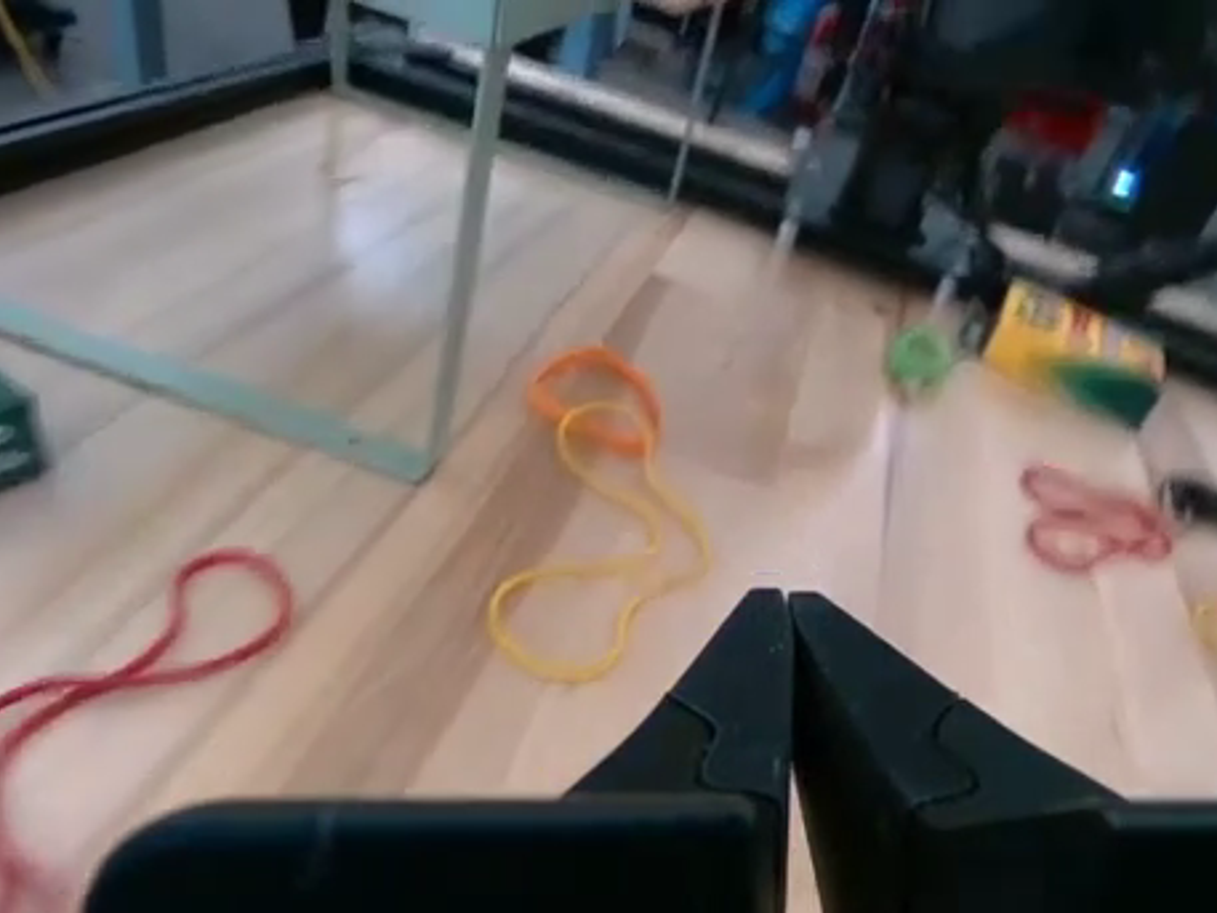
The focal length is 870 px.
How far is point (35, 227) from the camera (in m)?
0.341
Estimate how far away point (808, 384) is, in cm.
41.4
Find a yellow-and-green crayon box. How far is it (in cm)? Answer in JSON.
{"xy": [1061, 350], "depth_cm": 47.7}
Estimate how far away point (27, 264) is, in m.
0.321
